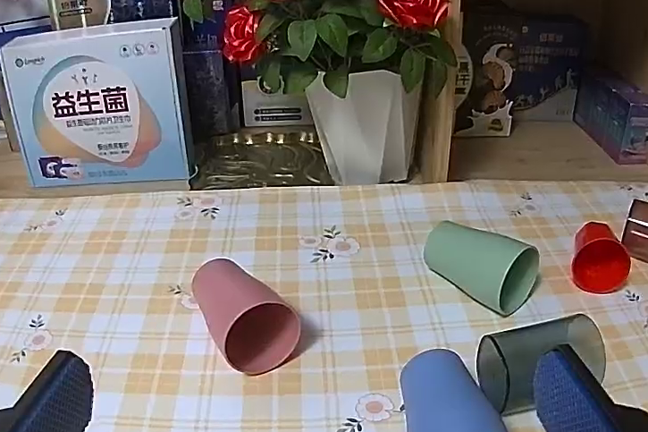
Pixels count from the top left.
If the green cup at (482, 266) got shoved toward the red cup at (601, 258), would it move to the right from the camera's view?
Yes.

Filling the blank in 'the green cup at (482, 266) is to the ___ of the red cup at (601, 258)', which word makes it true, left or right?
Left.

